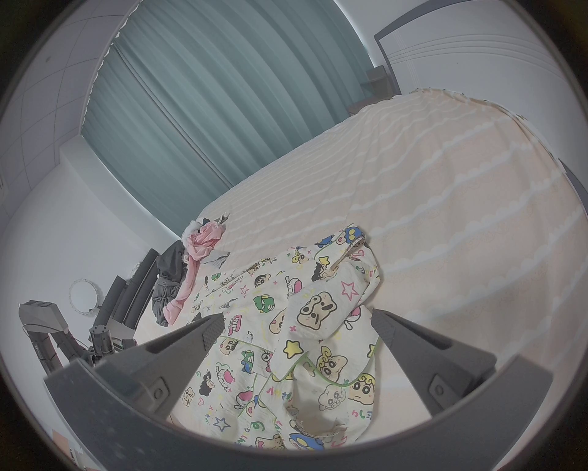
Guess how far pixel x=219, y=248 is from the lens. Use mm. Tell me briefly. Pixel x=219, y=248 sits 634mm from the camera.
Estimate how far from the lens pixel x=275, y=123 is. Use mm. Tell me briefly. Pixel x=275, y=123 sits 1167mm from the camera.
Please tell me the depth of pixel x=329, y=104 as seen from the camera. Use mm. Tell me briefly. Pixel x=329, y=104 lies at roughly 1056mm from the camera.
Is the camera closer to pixel x=196, y=178 than to pixel x=345, y=250? True or false? false
Distance of pixel x=321, y=366 from the lens in mm? Tell me briefly. In this image, the depth of pixel x=321, y=366 is roughly 147mm.
So how far away from us is pixel x=424, y=143 in this picture in mm? Tell me briefly. Pixel x=424, y=143 has a depth from the camera of 236mm.
